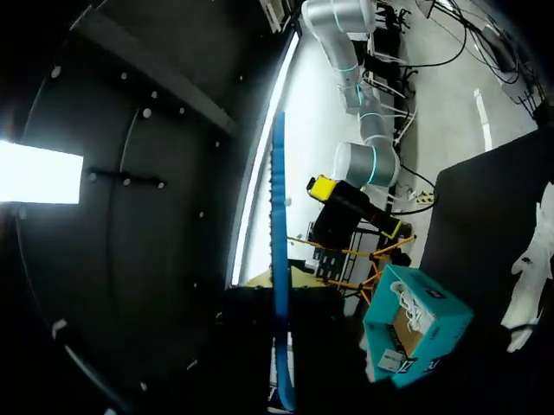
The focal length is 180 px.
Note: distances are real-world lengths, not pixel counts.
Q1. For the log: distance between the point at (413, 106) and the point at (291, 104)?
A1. 2.30 metres.

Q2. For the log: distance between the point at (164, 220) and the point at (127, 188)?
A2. 0.84 metres.

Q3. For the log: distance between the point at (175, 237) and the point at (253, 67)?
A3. 3.69 metres.

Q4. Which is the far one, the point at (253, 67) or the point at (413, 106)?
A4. The point at (253, 67).

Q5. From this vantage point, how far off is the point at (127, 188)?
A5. 1.65 metres.

